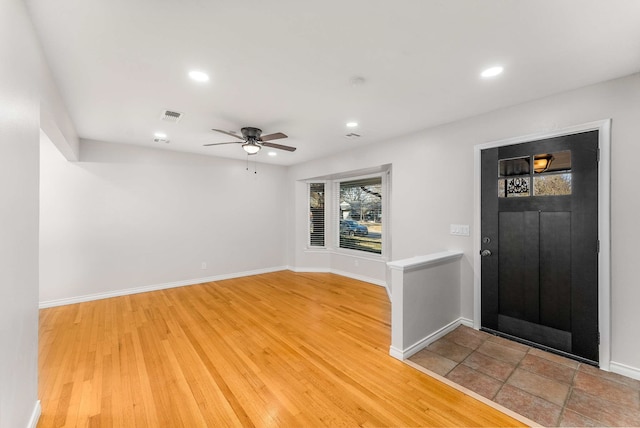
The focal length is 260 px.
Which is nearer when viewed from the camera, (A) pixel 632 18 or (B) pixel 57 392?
(A) pixel 632 18

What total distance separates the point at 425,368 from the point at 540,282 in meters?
1.58

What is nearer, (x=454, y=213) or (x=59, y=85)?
(x=59, y=85)

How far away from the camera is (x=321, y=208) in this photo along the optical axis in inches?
257

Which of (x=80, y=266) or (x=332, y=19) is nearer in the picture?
(x=332, y=19)

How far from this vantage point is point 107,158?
4.53 meters

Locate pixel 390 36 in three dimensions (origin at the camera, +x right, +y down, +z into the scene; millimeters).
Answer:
(496, -1248, 1856)

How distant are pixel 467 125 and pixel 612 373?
284cm

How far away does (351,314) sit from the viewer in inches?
148

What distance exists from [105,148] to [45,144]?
2.35 ft

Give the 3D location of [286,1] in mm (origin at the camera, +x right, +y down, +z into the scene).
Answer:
(-197, -1252, 1556)

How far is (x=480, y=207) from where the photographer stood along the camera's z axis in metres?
3.23

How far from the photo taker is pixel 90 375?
2369 mm

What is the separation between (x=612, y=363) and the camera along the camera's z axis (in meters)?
2.38

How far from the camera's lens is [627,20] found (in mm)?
1704

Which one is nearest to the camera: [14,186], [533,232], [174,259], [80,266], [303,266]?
[14,186]

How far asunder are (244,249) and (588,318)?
18.4 ft

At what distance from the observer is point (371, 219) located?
18.6 ft

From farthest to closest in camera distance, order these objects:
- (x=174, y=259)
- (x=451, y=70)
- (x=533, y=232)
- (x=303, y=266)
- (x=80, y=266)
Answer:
(x=303, y=266) > (x=174, y=259) > (x=80, y=266) > (x=533, y=232) > (x=451, y=70)

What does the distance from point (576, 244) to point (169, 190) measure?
19.9 feet

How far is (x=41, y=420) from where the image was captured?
1854 mm

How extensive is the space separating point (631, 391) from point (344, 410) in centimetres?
233

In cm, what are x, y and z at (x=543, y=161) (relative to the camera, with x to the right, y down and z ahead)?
(237, -56, 280)
